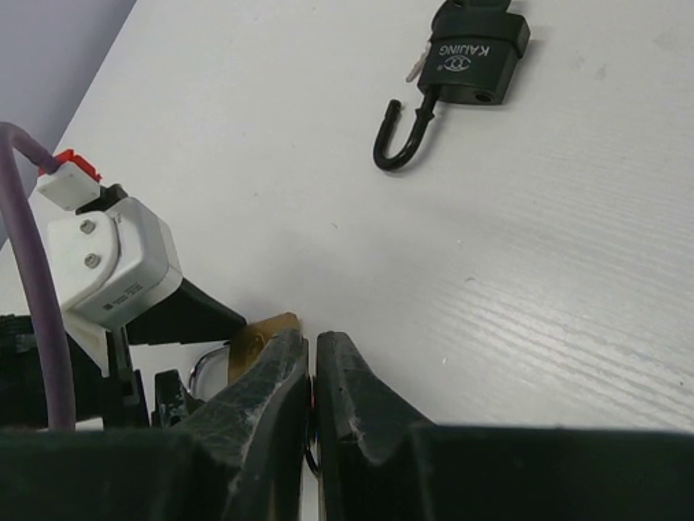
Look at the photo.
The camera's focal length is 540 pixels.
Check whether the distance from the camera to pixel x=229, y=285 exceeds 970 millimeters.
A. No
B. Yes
A.

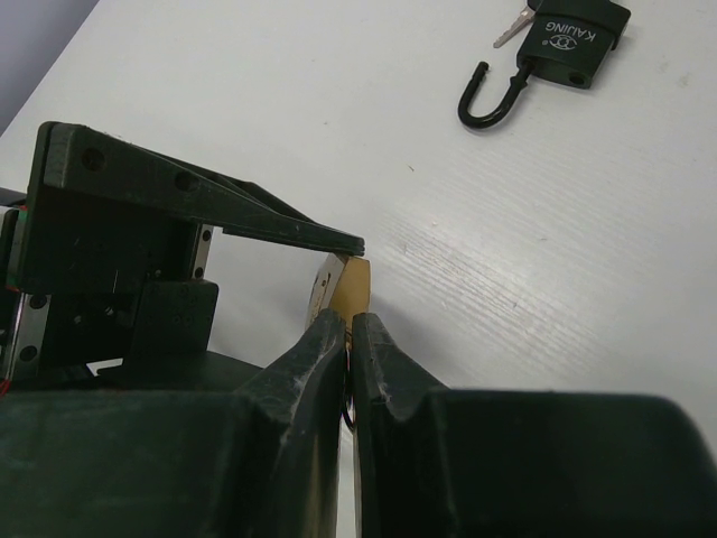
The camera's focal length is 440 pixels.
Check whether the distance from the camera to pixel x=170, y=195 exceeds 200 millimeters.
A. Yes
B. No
B.

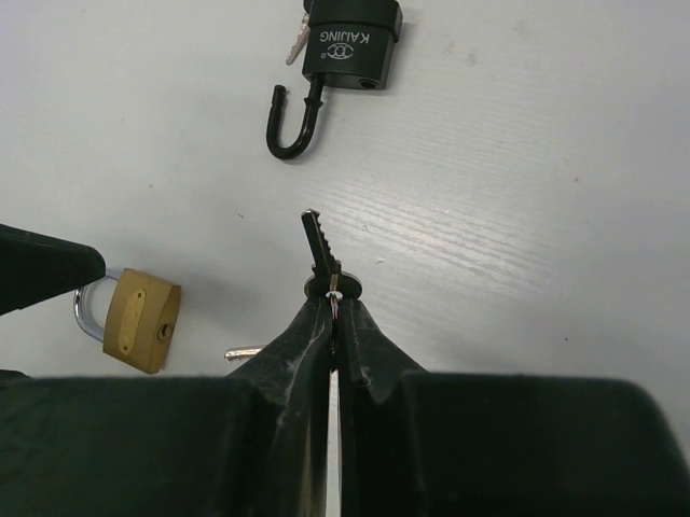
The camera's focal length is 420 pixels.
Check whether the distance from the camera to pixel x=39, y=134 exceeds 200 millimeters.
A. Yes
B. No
A.

